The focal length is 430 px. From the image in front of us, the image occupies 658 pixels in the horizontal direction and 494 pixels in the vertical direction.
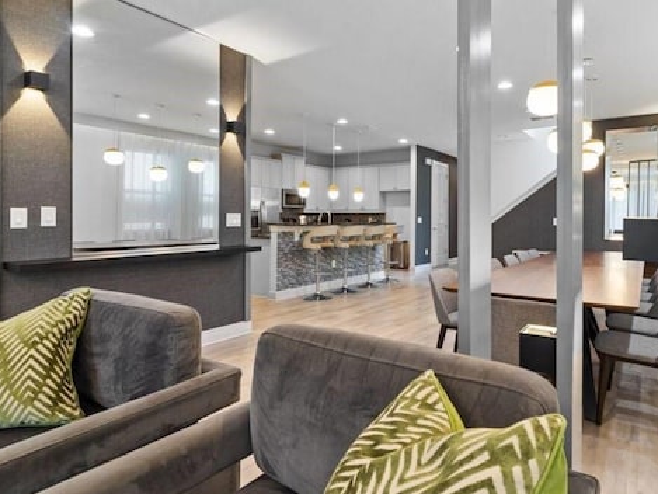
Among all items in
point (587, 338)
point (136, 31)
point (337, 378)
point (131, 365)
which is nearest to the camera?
point (337, 378)

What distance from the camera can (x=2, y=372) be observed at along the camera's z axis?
4.87 ft

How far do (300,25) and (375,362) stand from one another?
3.48 metres

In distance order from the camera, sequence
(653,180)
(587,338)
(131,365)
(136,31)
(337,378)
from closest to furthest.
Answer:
1. (337,378)
2. (131,365)
3. (587,338)
4. (136,31)
5. (653,180)

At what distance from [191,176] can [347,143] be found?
5641 millimetres

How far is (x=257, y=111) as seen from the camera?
22.6 ft

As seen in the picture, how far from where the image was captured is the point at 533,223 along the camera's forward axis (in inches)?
280

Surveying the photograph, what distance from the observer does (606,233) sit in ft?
22.1

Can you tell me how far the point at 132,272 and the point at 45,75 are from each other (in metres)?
1.50

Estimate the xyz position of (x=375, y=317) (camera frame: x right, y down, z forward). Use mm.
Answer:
(565, 830, 5056)

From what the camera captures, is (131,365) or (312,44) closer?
(131,365)

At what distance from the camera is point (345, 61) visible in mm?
4549

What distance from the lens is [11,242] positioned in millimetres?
2954

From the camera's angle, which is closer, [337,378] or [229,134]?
[337,378]

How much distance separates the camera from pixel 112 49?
11.8ft

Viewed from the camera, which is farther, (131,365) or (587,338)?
(587,338)

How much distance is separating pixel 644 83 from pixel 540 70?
1.47 metres

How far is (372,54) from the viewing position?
14.1 ft

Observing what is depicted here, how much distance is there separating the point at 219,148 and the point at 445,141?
19.1 feet

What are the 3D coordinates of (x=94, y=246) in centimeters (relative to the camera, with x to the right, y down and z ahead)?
(-178, -1, 350)

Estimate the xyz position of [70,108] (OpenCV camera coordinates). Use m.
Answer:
(-1.80, -0.98, 3.20)

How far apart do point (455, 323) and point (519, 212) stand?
4.99 metres

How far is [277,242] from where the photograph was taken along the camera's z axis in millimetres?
6300
